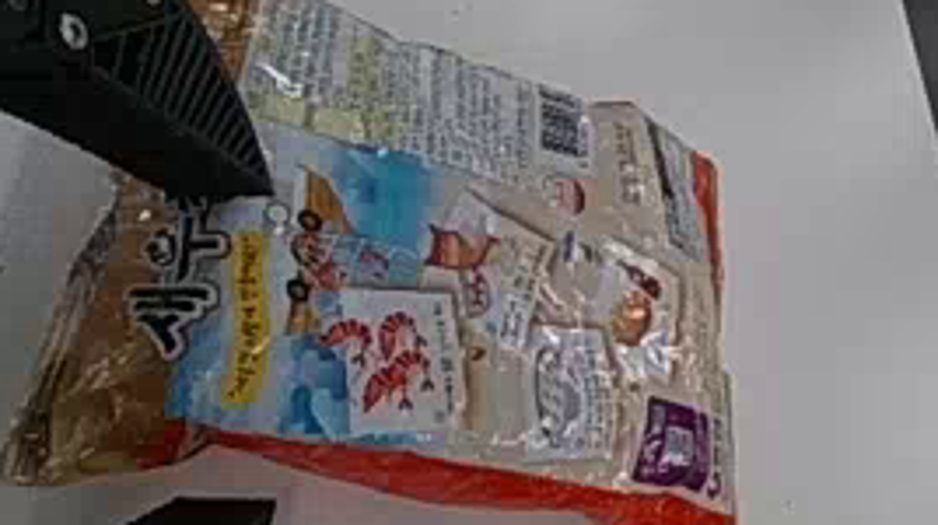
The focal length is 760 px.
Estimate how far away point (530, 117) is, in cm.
24.8
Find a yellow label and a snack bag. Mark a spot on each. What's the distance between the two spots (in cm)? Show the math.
Yellow label: pixel (250, 246), depth ~ 18.2 cm
Snack bag: pixel (425, 327), depth ~ 19.7 cm
Gap in the image plane ~ 4.4 cm
Depth gap = 19.7 - 18.2 = 1.5 cm
Total distance = sqrt(gap in the image plane**2 + depth gap**2) = sqrt(4.4**2 + 1.5**2) = 4.6 cm
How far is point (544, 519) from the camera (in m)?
0.254
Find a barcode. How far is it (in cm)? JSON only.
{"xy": [561, 134], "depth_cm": 25.2}
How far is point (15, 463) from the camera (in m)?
0.168
